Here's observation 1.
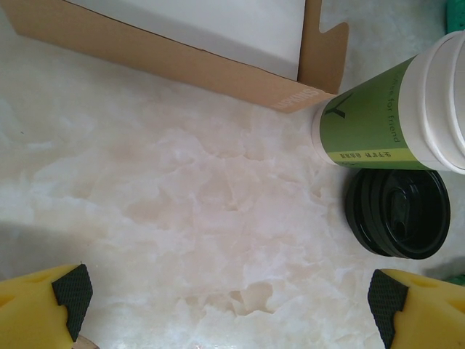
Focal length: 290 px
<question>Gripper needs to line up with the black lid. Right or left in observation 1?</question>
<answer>right</answer>
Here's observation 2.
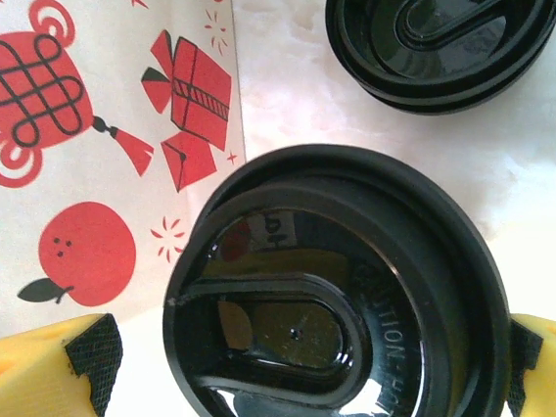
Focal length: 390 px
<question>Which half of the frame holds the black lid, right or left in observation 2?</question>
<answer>right</answer>
